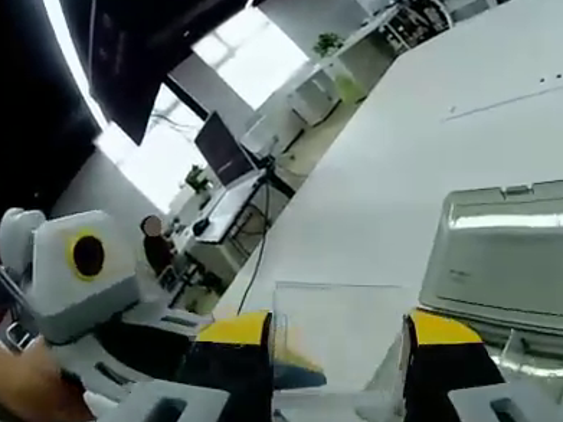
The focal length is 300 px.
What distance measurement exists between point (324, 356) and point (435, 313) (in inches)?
7.26

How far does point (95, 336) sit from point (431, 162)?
51.0 cm

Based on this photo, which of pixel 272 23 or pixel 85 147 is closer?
pixel 85 147

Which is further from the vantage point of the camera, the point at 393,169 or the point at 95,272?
the point at 393,169

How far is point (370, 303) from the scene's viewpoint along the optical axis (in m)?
0.104

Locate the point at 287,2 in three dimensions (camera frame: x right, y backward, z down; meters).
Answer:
(-0.020, -4.171, -3.427)

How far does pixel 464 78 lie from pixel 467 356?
2.255 ft

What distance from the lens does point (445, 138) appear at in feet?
1.545

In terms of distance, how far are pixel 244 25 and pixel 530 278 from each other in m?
4.979

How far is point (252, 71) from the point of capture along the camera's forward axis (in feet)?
13.903

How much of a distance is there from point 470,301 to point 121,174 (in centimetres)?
401.2

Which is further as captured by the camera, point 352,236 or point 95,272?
point 352,236

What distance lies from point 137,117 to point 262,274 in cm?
70.9

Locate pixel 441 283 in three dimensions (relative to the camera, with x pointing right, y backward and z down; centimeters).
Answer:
(14.8, -25.4, 7.2)

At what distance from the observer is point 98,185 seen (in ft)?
11.221

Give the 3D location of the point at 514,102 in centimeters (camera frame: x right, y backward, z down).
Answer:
(37.4, -36.1, -16.9)

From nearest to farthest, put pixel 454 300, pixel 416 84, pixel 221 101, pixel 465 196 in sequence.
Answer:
pixel 454 300 → pixel 465 196 → pixel 416 84 → pixel 221 101

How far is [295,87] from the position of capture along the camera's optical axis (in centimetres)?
427.0

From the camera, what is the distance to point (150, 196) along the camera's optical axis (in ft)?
11.954

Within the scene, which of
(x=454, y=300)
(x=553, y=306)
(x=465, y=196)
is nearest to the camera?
(x=553, y=306)

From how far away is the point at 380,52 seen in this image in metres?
3.555

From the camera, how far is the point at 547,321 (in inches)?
5.57

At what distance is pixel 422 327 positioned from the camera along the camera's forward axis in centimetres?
8.9
